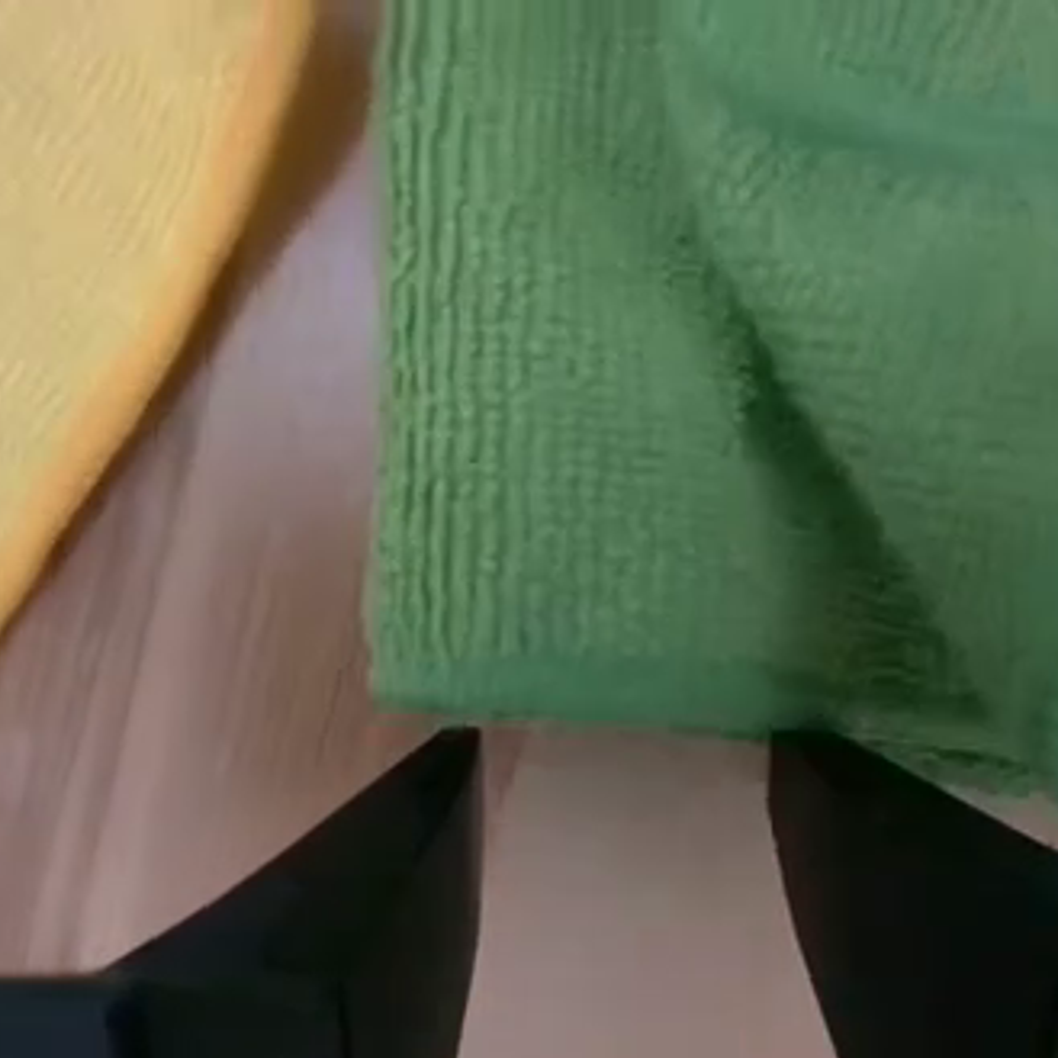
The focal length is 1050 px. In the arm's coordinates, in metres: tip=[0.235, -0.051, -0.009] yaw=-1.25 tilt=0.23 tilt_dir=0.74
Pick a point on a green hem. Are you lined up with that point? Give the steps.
Green hem: at (776, 696)
Spot straight below the gripper: (621, 753)
Offset right in the picture ≈ 0.016 m
Offset up in the picture ≈ 0.010 m
Picture right, in the arm's axes = (cos(yaw), sin(yaw)) = (cos(-1.25), sin(-1.25)) = (0.315, -0.949)
Picture up, in the arm's axes = (-sin(yaw), cos(yaw)) = (0.949, 0.315)
Move = offset right × picture right + offset up × picture up = 0.016 × (0.315, -0.949) + 0.010 × (0.949, 0.315) = (0.015, -0.012) m
New position = tip + move = (0.235, -0.051) + (0.015, -0.012) = (0.250, -0.063) m
Length of the move = √(0.015² + (-0.012)²) = 0.019 m
Lined up (within 0.02 m)? 0.019 < 0.02, so yes
